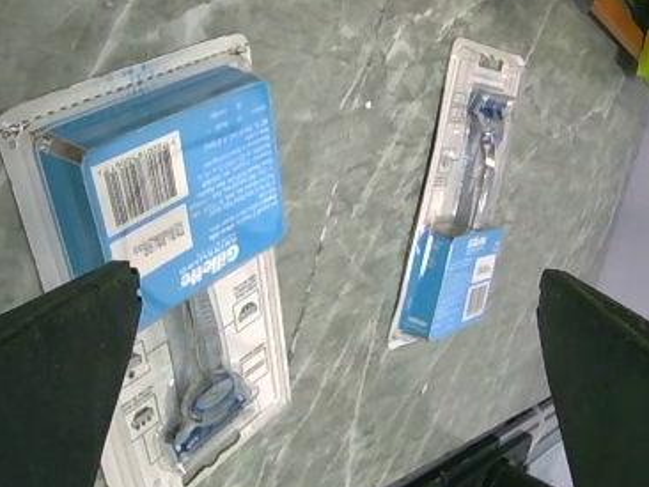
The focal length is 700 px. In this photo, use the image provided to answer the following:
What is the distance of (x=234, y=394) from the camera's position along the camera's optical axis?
30.5 centimetres

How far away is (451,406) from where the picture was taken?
56.8 centimetres

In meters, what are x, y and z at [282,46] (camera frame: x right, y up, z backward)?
(-0.017, 0.083, -0.288)

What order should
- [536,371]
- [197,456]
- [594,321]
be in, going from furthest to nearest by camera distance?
[536,371] → [197,456] → [594,321]

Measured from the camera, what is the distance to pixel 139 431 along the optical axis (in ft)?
0.961

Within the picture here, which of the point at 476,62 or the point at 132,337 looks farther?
the point at 476,62

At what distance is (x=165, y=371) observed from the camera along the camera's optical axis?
0.293 m

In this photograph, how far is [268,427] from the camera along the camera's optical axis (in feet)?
1.210

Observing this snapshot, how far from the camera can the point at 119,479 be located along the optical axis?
0.292 meters

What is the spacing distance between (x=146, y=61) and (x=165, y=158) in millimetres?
37

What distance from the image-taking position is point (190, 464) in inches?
12.21

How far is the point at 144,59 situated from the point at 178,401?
14.7 cm

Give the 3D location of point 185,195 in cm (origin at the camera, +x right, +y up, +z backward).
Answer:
(-4.8, 1.7, -24.2)

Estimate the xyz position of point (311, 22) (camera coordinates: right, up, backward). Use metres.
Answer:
(-0.006, 0.096, -0.297)

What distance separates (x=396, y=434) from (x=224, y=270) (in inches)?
10.85

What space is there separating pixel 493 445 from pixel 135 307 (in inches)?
23.03

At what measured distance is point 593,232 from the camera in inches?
29.93

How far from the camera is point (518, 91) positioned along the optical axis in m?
0.481

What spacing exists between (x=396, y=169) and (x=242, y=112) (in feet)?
0.511

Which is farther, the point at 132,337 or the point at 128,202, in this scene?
the point at 128,202

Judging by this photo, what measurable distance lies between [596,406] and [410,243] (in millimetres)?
317

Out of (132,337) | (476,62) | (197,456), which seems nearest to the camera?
(132,337)

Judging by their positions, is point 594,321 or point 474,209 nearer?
point 594,321
